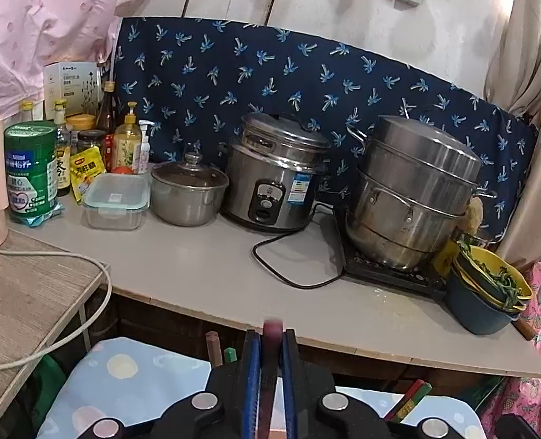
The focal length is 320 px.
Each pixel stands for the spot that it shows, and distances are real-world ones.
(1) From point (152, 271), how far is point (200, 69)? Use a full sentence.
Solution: The Euclidean distance from point (152, 271) to point (200, 69) measures 66.7 centimetres.
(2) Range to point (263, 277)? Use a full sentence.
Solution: Measured from the camera, point (263, 277) is 63.0 centimetres away.
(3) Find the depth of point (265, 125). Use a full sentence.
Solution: Relative to the camera, point (265, 125) sits at a depth of 71.3 centimetres.
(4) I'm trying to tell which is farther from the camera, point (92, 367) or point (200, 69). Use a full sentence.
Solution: Of the two, point (92, 367) and point (200, 69), the farther is point (200, 69).
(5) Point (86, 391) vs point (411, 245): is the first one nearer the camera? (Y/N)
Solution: Y
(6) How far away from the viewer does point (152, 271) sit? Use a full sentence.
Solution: In this image, the depth of point (152, 271) is roughly 55.4 centimetres.
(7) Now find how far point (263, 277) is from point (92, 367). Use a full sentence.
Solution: Measured point to point, point (92, 367) and point (263, 277) are 36.4 centimetres apart.
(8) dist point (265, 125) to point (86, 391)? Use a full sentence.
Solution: Point (86, 391) lies at a distance from point (265, 125) of about 62.4 centimetres.
